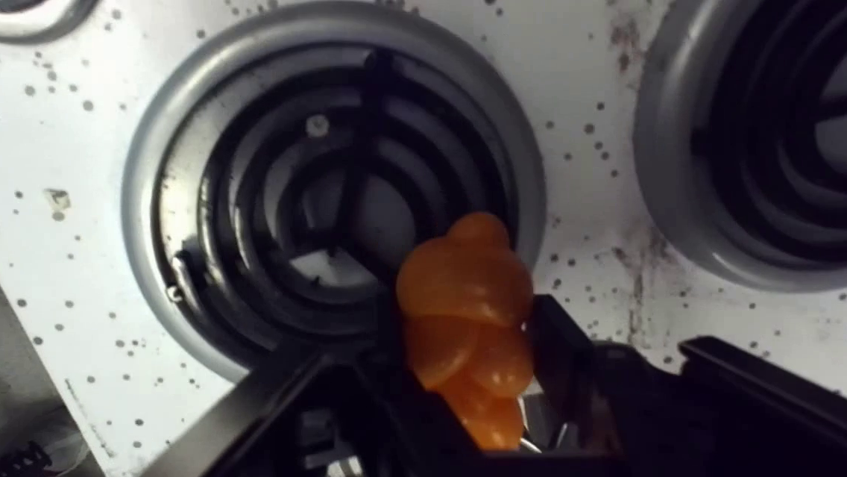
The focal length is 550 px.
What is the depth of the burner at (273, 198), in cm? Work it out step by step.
Physical size ≈ 12.9 cm
Opposite edges: (133, 266), (505, 86)
Size in the image = √((505 − 133)² + (266 − 86)²) = 413 px
Distance from the camera = focal length × physical size ÷ size in the image = 550 × 12.9 ÷ 413 = 17.2 cm
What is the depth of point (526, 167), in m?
0.172
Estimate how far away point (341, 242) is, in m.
0.175
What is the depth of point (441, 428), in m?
0.092
